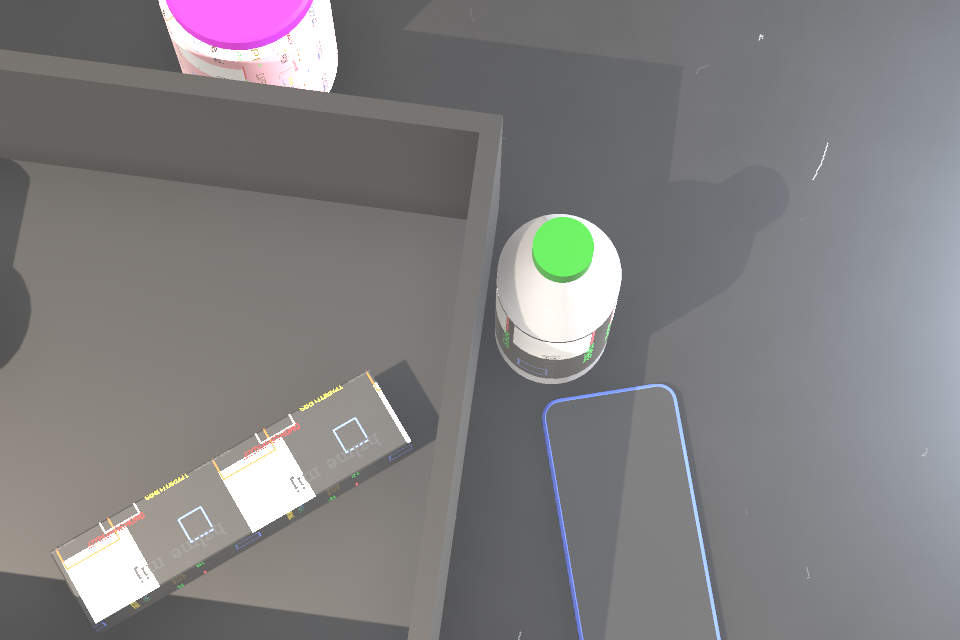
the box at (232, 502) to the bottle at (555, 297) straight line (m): 0.22
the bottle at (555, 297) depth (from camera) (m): 1.25
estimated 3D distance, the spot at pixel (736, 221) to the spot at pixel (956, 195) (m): 0.13
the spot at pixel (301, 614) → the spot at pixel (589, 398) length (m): 0.20
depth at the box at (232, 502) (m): 1.34
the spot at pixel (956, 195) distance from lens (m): 1.42
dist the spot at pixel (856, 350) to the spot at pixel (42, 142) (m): 0.46
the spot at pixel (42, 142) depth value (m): 1.37
